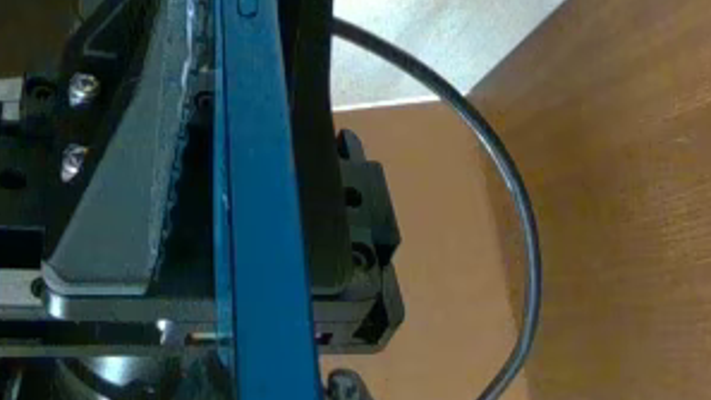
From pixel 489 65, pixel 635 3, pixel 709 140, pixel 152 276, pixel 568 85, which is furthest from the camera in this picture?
pixel 489 65

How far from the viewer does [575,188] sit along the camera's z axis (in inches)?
29.54

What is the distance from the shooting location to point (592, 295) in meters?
0.74

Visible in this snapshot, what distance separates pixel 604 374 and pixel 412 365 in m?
0.23

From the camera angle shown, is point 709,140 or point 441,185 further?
point 441,185

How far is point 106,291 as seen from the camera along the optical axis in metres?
0.15

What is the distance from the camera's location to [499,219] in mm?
937

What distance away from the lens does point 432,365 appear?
0.91 meters

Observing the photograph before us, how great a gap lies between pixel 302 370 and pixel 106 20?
0.10m

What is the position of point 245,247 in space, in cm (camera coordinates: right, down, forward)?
(-1.1, 0.5, 8.0)

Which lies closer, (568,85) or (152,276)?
(152,276)

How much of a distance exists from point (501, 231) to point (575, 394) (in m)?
0.21

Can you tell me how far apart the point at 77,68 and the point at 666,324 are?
0.58m

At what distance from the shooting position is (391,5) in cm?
69.4

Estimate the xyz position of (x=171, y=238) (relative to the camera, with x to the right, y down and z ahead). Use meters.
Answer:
(-0.038, 0.008, 0.161)

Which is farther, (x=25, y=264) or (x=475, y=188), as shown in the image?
(x=475, y=188)

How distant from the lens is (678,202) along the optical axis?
0.60 m

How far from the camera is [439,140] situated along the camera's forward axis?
98.2 cm

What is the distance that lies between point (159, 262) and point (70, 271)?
1.8 cm

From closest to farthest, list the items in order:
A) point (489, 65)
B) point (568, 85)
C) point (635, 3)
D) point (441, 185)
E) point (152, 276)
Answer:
1. point (152, 276)
2. point (635, 3)
3. point (568, 85)
4. point (489, 65)
5. point (441, 185)

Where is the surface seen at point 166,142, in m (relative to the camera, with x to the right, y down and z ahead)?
(-0.034, -0.010, 0.138)

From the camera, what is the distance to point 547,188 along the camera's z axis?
80.5 centimetres

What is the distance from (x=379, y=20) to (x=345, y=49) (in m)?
0.09
